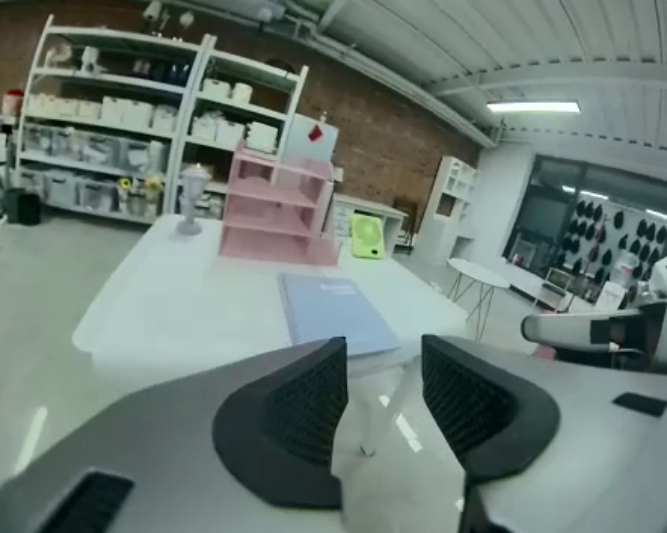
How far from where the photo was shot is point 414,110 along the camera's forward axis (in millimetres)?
2910

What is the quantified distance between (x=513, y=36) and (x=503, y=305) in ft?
10.842

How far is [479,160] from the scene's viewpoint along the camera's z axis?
3.713 m

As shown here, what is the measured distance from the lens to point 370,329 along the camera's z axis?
1.418 feet

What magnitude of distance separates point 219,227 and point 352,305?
51.1 centimetres

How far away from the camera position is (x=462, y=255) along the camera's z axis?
4.110 m

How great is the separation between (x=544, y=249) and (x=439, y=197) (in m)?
2.118

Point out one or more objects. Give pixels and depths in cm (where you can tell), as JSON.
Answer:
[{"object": "table", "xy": [189, 298], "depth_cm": 39.9}, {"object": "notebook", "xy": [334, 307], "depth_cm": 47.6}, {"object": "organizer", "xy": [279, 213]}]

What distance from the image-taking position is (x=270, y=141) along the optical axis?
2071 mm

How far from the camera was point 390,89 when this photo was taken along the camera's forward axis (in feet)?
8.697

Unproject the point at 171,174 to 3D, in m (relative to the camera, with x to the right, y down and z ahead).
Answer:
(-1.574, -0.792, 1.908)

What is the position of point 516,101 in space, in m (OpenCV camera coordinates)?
(2.071, -1.873, 1.664)

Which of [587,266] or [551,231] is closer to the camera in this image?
[587,266]

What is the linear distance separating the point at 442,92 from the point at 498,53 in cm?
112.8

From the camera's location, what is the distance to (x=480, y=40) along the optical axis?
51.28 inches

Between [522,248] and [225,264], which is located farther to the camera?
[522,248]

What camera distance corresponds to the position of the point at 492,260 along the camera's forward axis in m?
3.614

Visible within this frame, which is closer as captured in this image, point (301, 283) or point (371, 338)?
point (371, 338)
